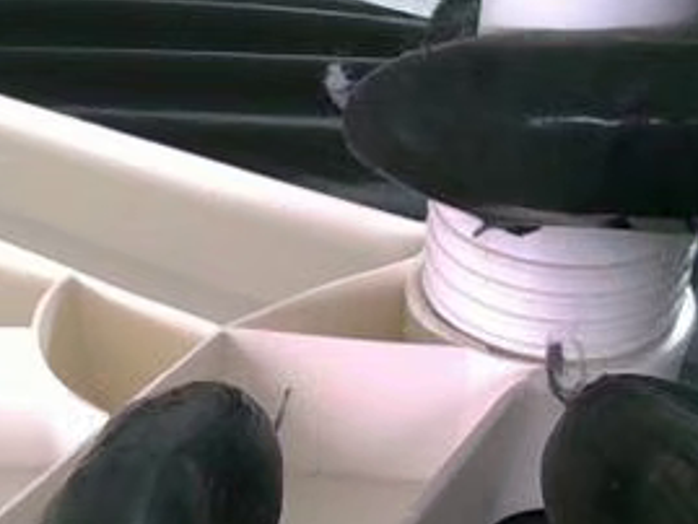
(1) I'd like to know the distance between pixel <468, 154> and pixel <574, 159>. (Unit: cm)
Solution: 1.5
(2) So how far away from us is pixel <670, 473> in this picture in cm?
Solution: 7.5
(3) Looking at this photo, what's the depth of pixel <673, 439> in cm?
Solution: 7.8
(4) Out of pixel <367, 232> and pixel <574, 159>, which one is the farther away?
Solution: pixel <367, 232>
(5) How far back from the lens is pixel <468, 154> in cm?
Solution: 15.1
